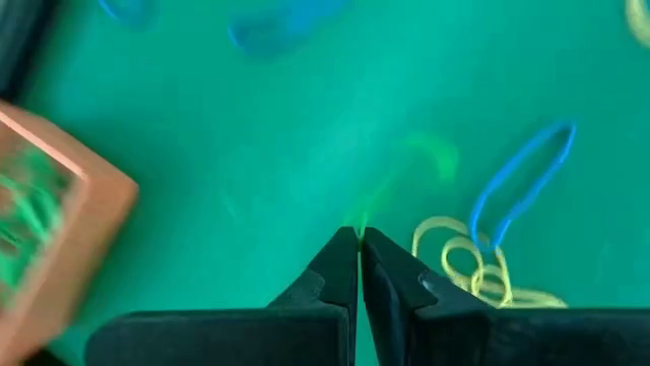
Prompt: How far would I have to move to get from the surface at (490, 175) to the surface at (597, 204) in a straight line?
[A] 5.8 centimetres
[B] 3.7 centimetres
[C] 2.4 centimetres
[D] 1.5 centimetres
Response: [A]

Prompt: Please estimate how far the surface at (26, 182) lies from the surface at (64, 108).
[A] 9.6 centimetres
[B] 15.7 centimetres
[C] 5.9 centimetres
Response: [C]

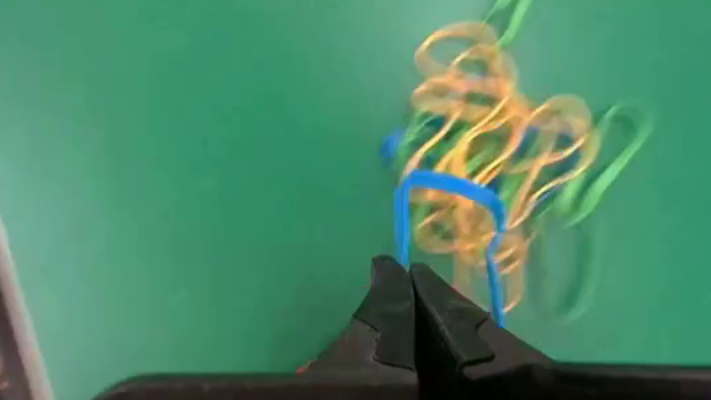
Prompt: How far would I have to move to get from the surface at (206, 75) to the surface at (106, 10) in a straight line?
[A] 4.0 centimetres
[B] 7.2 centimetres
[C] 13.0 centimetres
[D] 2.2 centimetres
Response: [B]

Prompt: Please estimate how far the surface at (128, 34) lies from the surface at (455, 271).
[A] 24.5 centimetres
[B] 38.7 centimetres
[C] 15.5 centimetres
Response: [A]

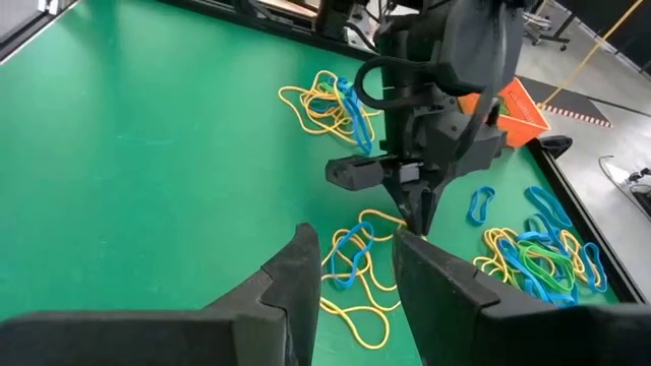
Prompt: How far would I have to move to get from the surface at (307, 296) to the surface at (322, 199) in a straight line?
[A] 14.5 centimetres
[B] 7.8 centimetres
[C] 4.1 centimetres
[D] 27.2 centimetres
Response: [D]

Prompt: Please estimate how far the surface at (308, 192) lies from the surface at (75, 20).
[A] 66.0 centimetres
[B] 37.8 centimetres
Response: [B]

